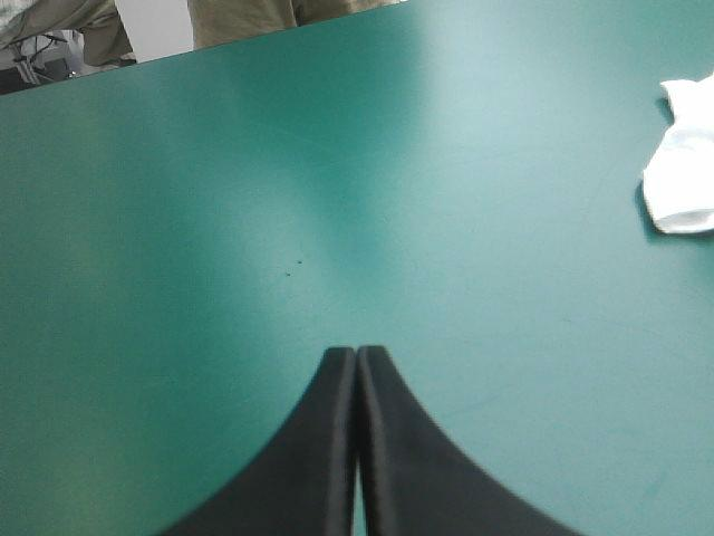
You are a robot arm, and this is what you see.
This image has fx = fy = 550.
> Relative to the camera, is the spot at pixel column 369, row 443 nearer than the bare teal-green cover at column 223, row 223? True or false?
True.
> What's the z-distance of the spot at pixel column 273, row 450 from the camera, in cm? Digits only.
7.8
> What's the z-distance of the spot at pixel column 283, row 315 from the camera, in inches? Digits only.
13.8
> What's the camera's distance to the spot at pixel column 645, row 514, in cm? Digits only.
24.3
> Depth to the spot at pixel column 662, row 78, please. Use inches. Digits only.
20.2
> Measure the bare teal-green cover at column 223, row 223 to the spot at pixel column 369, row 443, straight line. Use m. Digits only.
0.362
